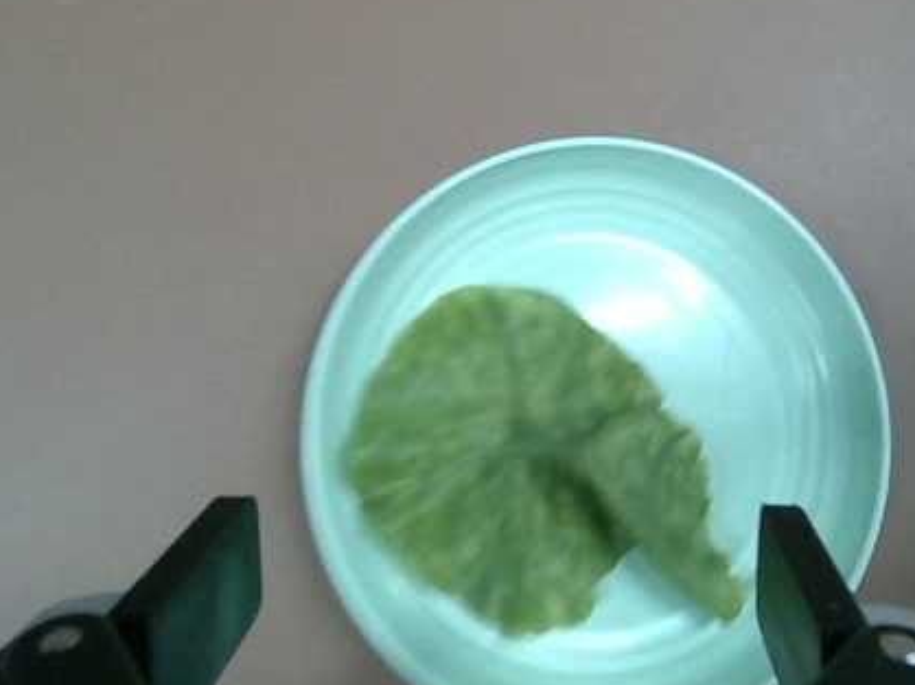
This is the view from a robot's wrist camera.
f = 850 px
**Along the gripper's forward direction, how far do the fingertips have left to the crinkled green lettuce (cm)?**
about 12.1 cm

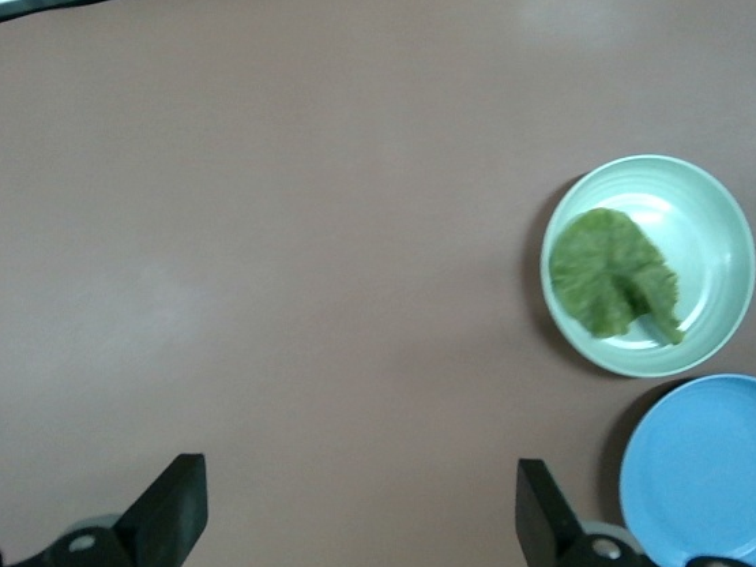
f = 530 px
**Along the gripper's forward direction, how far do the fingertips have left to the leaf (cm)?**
about 31.7 cm

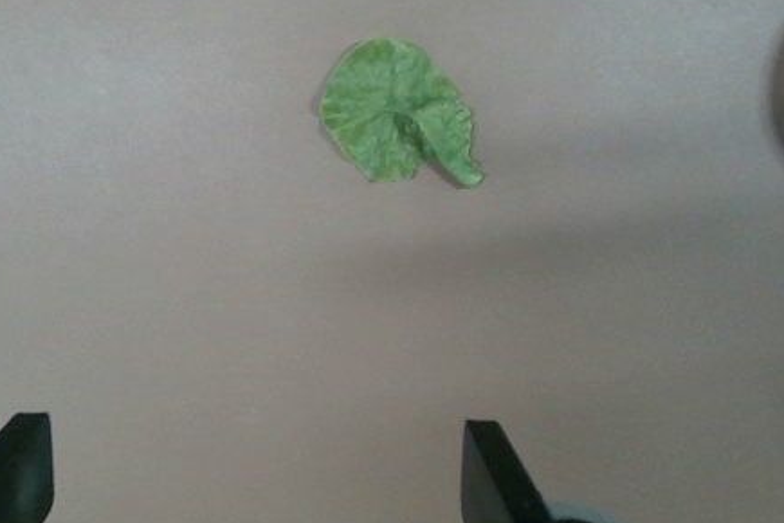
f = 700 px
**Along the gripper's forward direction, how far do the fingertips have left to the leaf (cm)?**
about 42.0 cm

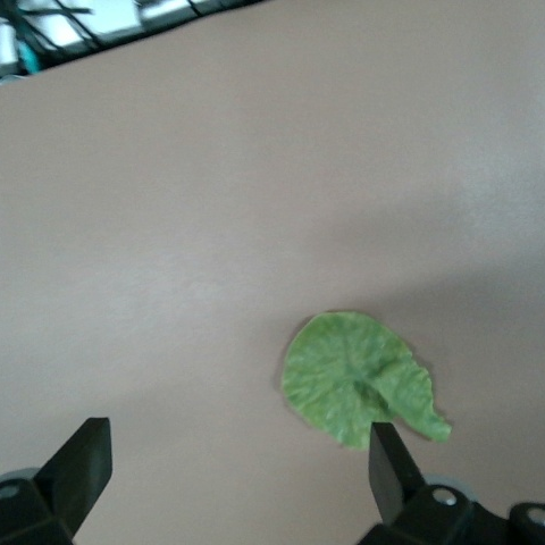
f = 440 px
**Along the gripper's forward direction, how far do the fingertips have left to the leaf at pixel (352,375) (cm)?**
about 19.8 cm

